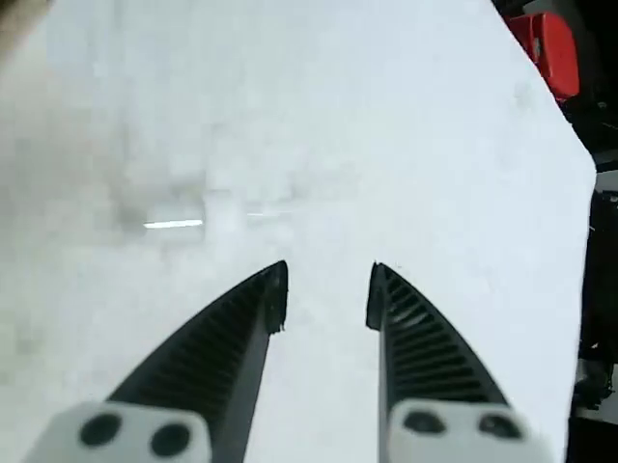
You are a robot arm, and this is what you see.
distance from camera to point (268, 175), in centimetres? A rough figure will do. about 24 centimetres
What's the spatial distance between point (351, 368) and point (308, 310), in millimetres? about 47 millimetres
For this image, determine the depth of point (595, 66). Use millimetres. about 1693 millimetres
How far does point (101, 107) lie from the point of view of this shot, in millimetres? about 192 millimetres
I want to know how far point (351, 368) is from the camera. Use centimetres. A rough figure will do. about 26 centimetres
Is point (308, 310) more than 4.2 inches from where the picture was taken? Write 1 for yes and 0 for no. 1
